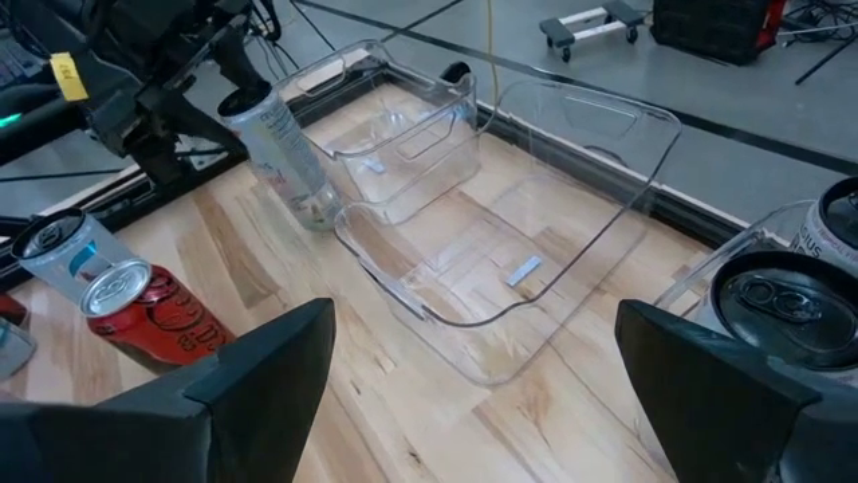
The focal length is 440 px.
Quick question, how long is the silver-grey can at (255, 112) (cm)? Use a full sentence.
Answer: Based on the photo, the length of the silver-grey can at (255, 112) is estimated at 16.8 cm.
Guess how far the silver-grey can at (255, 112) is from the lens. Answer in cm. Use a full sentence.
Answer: The silver-grey can at (255, 112) appears at a camera distance of 39.2 cm.
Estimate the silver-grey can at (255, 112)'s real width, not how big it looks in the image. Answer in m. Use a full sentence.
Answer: The true width of the silver-grey can at (255, 112) is 0.059 m.
